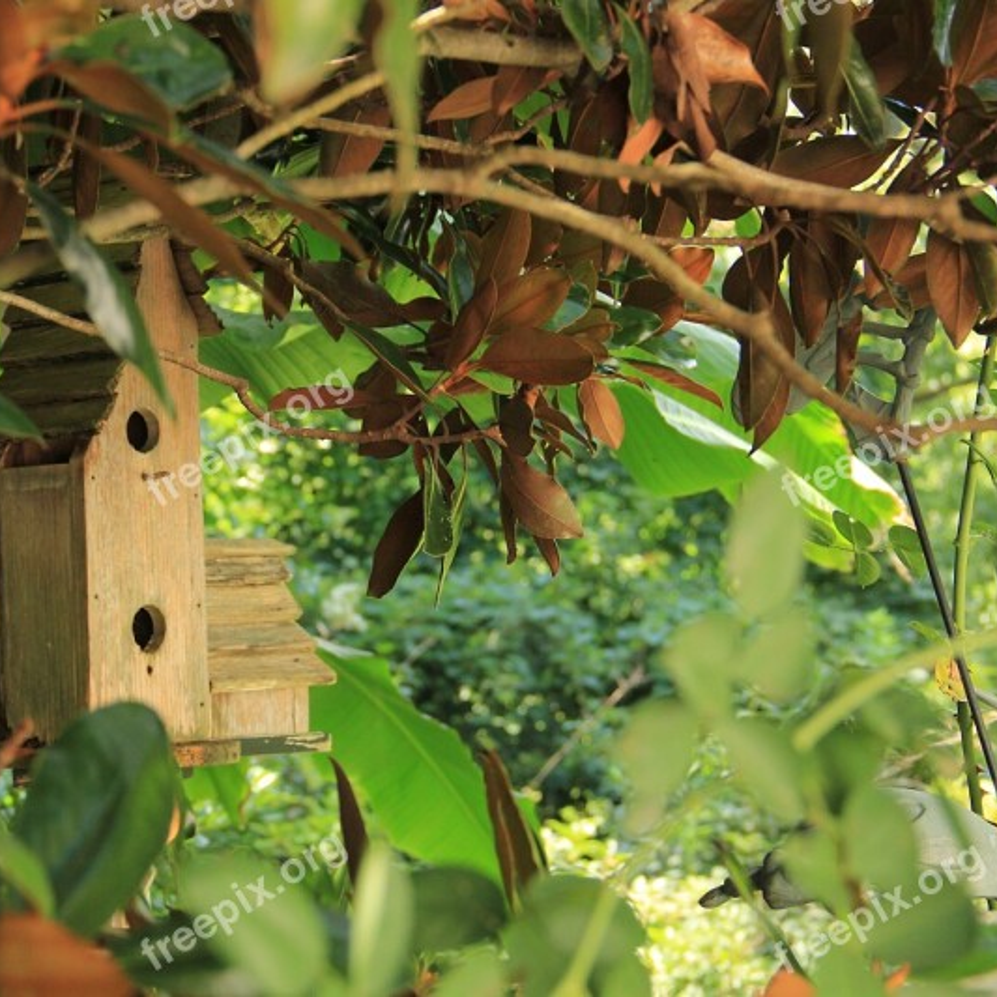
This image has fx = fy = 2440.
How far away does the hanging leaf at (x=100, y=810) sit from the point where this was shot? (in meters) Close to 1.24 meters.
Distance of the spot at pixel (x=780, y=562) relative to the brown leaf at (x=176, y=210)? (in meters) I get 0.36 meters.
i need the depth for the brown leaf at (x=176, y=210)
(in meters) I'd estimate 1.26 meters.
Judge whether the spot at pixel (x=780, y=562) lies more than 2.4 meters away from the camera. nope
